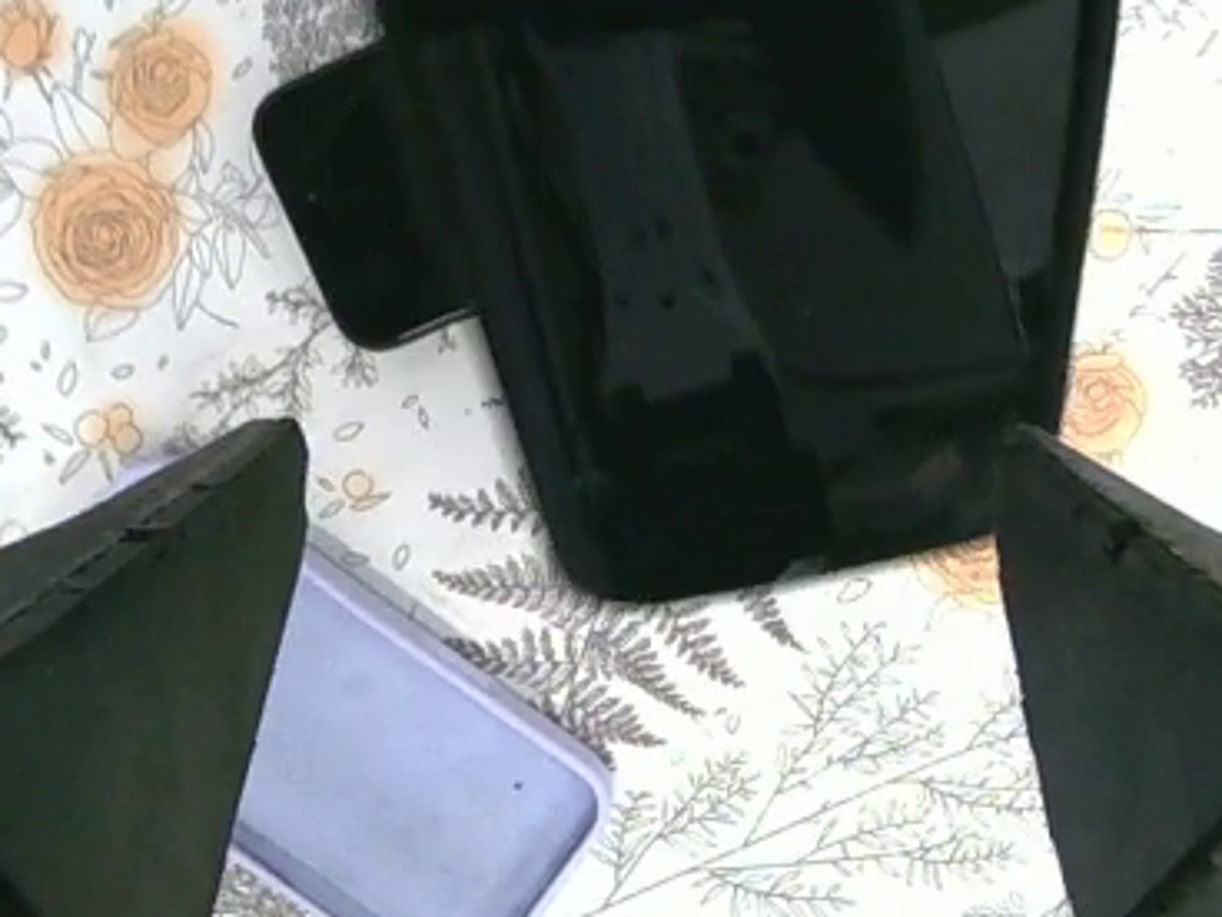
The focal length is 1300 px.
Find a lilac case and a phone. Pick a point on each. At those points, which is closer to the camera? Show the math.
Lilac case: at (420, 805), depth ≈ 33.6 cm
Phone: at (752, 177), depth ≈ 14.0 cm
Depths: 14.0 < 33.6
Closer: phone
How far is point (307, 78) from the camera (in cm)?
32.0
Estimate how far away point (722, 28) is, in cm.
12.8
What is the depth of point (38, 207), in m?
0.335
